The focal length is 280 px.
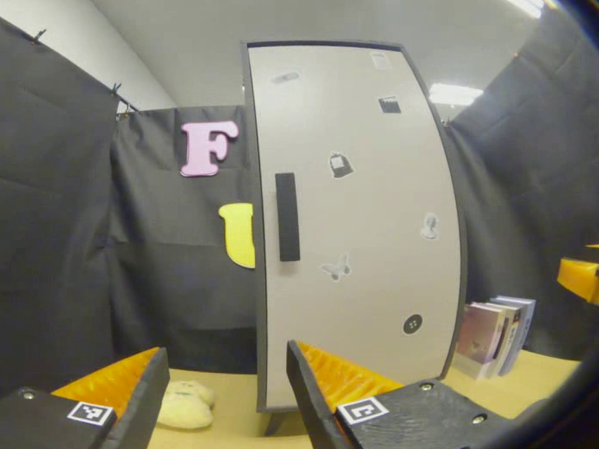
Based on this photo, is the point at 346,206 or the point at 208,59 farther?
the point at 208,59

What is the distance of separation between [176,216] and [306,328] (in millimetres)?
1109

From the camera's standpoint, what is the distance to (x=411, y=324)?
44.9 cm

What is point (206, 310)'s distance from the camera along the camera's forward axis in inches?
47.95

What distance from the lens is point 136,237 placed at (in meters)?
1.223

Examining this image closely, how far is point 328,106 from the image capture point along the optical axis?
0.515 meters

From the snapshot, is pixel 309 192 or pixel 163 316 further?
pixel 163 316

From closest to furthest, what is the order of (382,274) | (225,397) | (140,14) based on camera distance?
(382,274)
(225,397)
(140,14)

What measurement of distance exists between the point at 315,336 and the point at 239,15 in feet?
10.191

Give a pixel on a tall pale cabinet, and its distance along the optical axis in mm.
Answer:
(358,225), 482 mm

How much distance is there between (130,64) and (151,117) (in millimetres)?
1559

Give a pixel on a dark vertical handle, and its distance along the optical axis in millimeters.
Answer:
(287, 217), 446 millimeters

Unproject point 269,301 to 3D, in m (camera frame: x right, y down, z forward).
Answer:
(-0.047, 0.152, 0.466)

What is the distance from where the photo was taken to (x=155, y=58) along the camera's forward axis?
2.478 meters

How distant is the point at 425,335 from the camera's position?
443 mm

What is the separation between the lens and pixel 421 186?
0.483 m

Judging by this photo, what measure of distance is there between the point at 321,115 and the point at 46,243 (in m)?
1.129

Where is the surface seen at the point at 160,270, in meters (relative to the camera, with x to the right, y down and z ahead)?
(-0.662, 0.273, 1.217)

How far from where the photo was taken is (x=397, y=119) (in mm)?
504
